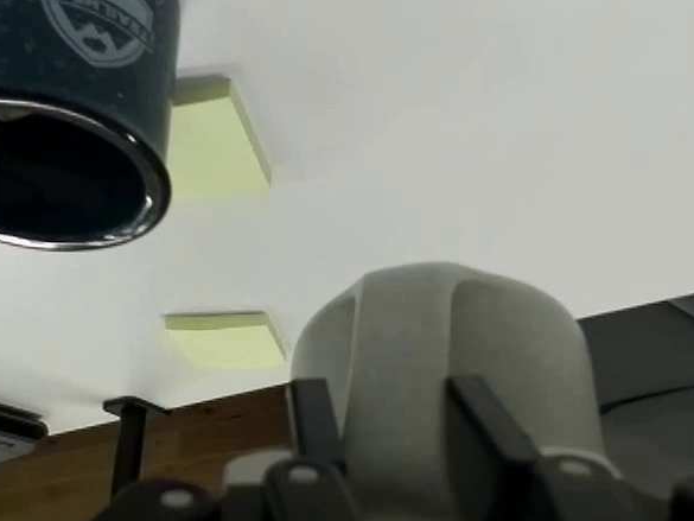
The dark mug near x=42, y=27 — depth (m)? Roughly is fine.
It's about 0.28 meters away.
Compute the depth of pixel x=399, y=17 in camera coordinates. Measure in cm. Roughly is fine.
37 centimeters or so.
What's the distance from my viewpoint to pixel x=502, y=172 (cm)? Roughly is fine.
The camera is 48 centimeters from pixel x=502, y=172.
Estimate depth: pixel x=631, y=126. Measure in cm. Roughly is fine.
Pixel x=631, y=126 sits about 44 centimeters away.
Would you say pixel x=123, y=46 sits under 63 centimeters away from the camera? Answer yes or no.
yes
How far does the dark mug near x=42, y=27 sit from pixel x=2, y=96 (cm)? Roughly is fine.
I'd say 3 centimeters.
